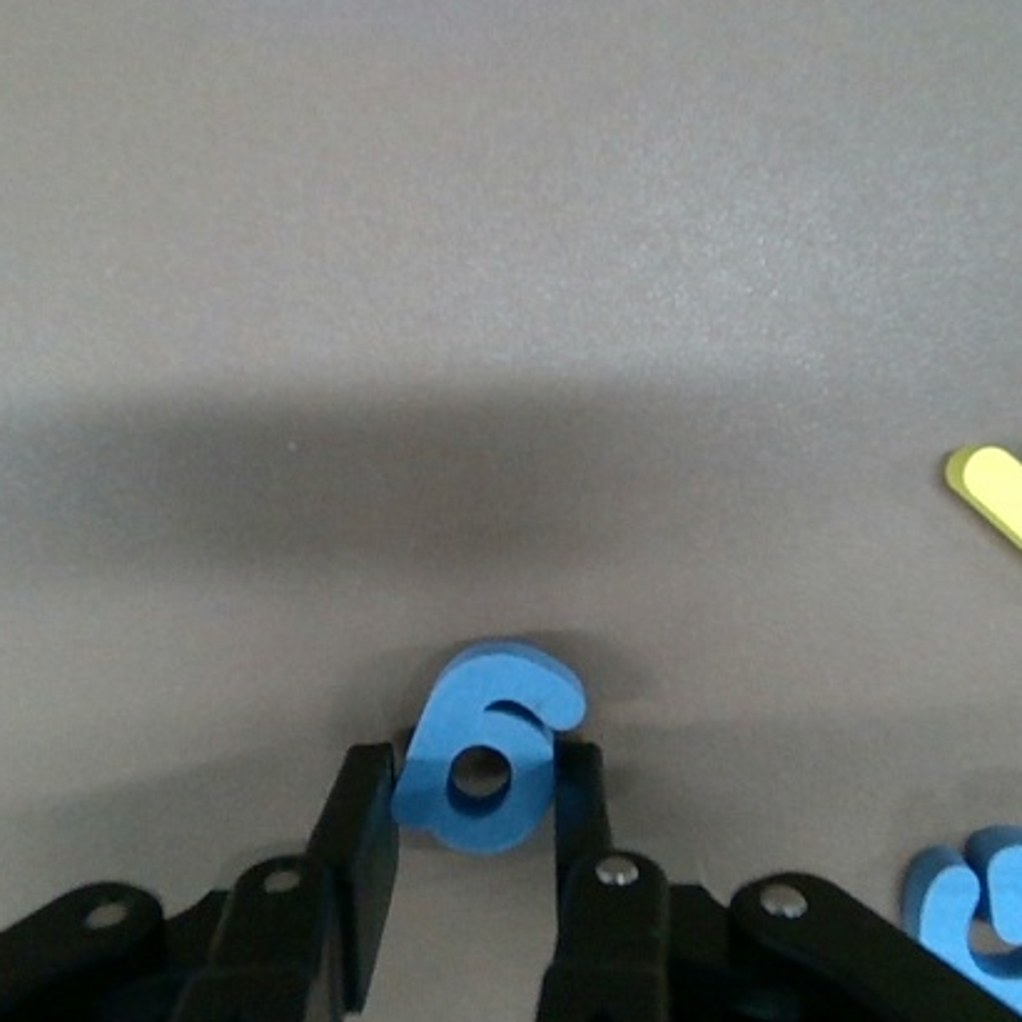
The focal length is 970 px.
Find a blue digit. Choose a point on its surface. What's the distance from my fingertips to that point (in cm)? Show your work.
Where the fingertips would meet: pixel (472, 796), depth ≈ 16.4 cm
Blue digit: pixel (499, 696), depth ≈ 14.7 cm
Ahead = object depth − fingertip depth = 14.7 − 16.4 = -1.7 cm
Right of the fingertips ≈ 0.5 cm
Down from the fingertips ≈ -2.1 cm
Total distance = √(ahead² + right² + down²) = √((-1.7)² + 0.5² + (-2.1)²) = 2.7 cm
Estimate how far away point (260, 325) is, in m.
0.156
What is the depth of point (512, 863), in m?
0.160
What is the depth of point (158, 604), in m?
0.159
